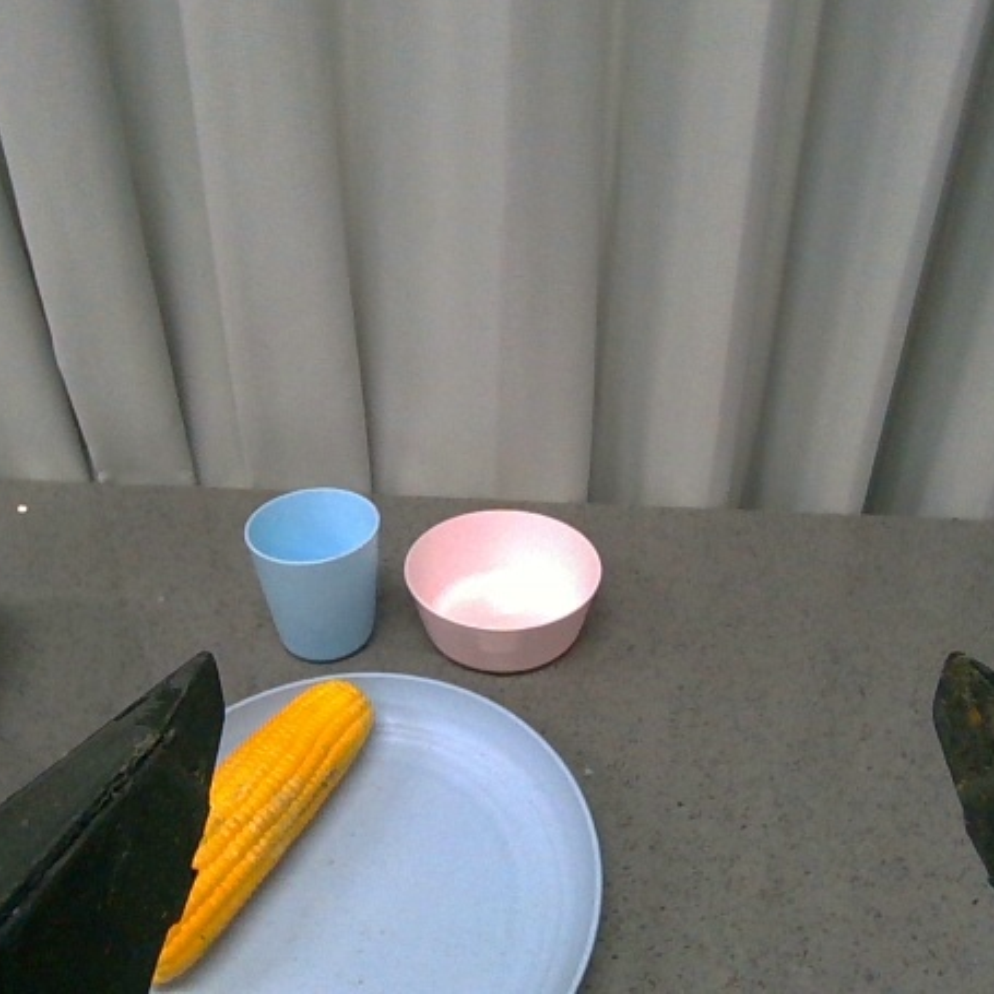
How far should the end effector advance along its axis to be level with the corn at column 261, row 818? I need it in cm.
17.7
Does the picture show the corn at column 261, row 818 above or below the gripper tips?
below
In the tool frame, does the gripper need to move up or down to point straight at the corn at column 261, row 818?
down
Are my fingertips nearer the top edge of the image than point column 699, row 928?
yes
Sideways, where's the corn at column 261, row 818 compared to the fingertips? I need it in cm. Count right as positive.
-10.9
